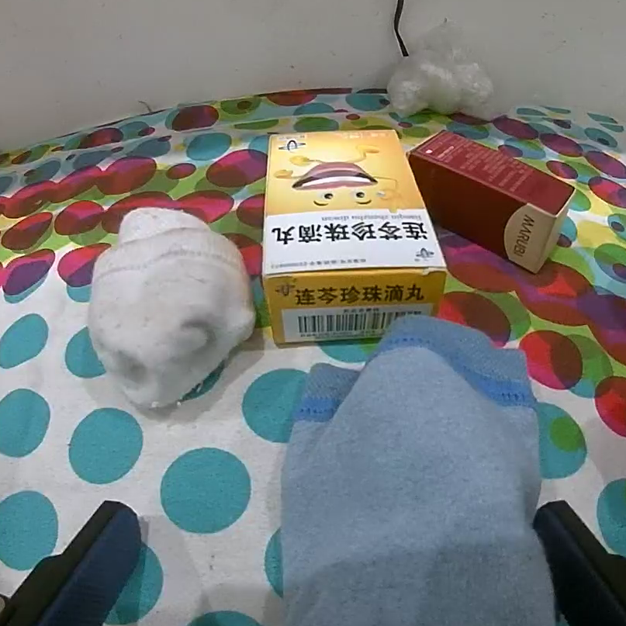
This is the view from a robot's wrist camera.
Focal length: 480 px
Check whether the width of the yellow medicine box at 349,232 is under 10 centimeters. (Y/N)

Y.

What's the z-distance of the dark red box at 489,201 from the camera? (Unit: cm) Round it. Just the number.

16

Which is the far one, the yellow medicine box at 349,232 or the light blue rolled sock at 419,527?

yellow medicine box

So how far is the light blue rolled sock at 419,527 from the dark red box at 489,201? (Unit: cm) Round it. Just the number.

13

